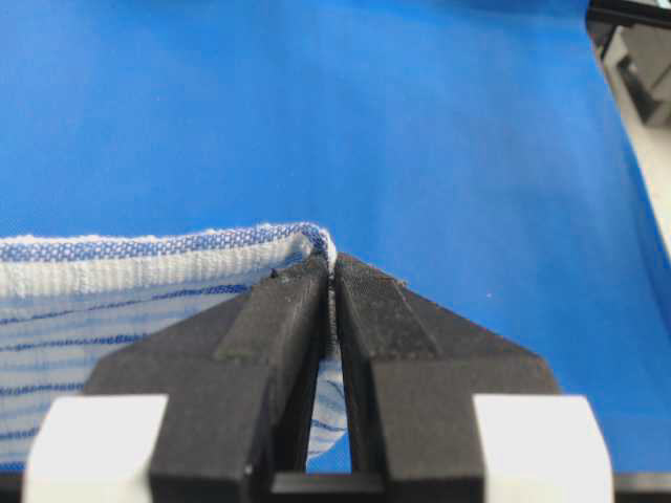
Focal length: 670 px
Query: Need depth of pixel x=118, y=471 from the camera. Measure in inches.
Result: 3
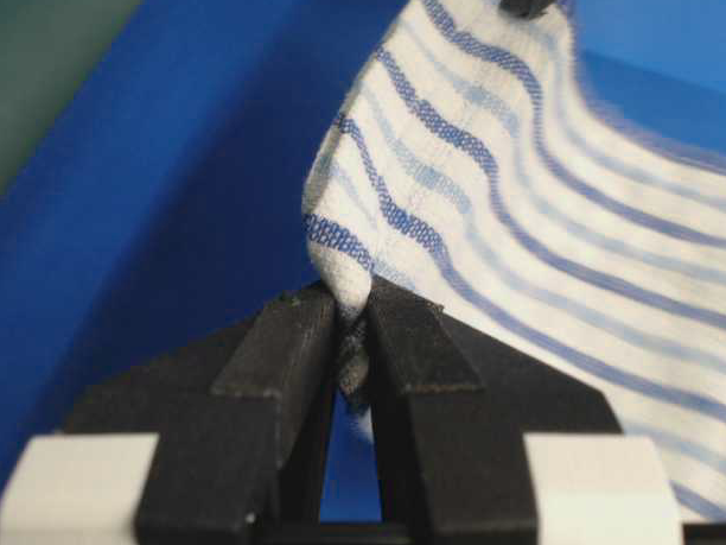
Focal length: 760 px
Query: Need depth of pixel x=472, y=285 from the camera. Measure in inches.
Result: 9
